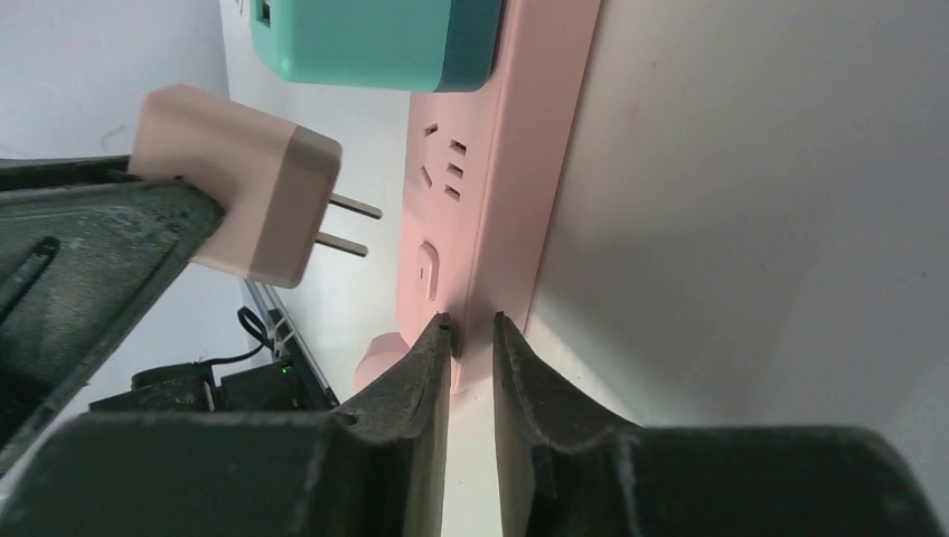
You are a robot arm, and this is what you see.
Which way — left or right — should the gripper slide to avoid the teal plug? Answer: Right
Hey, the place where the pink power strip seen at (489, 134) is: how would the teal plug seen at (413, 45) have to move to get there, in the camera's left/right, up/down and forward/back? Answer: Right: 1.5 centimetres; down: 1.2 centimetres; forward: 2.0 centimetres
